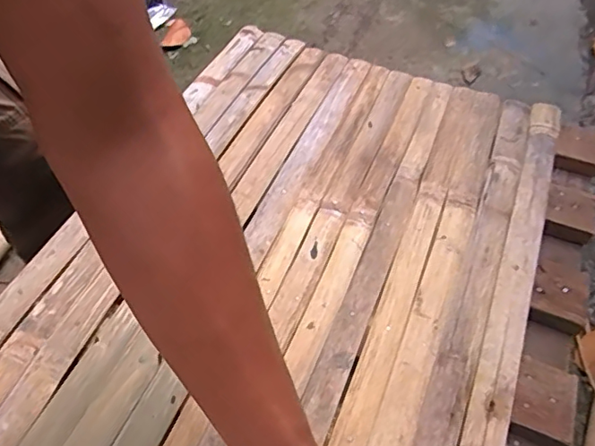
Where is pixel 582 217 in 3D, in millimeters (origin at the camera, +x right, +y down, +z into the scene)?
(286, -5, 559)

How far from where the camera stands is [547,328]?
1.615 feet

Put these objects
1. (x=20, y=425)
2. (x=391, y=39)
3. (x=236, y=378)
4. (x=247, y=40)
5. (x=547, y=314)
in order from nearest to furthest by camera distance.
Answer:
(x=236, y=378)
(x=20, y=425)
(x=547, y=314)
(x=247, y=40)
(x=391, y=39)

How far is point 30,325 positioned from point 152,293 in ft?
0.722

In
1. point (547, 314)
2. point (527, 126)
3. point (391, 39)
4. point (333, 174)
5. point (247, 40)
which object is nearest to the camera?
point (547, 314)

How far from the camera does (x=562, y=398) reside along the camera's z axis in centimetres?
43.6

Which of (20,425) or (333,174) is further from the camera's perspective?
(333,174)

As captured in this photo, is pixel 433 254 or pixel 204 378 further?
pixel 433 254

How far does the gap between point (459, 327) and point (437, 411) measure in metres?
0.079

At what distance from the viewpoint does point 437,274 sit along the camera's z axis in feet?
1.613

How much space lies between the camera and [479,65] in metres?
1.503

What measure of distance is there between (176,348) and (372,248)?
0.256 meters

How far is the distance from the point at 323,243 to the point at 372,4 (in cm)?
135.9

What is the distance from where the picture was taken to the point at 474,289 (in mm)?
486

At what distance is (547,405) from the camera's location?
43.3cm

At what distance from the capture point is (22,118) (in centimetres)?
50.4

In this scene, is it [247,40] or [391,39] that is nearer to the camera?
[247,40]

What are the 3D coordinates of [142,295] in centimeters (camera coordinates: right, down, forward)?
(-8.3, 3.8, 28.3)

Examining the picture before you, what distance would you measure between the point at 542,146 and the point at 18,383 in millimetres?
561

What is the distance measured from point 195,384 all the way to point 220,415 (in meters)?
0.023

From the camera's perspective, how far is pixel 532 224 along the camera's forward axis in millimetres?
535

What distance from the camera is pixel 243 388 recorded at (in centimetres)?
28.8

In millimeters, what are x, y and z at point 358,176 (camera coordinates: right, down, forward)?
(63, -47, 562)
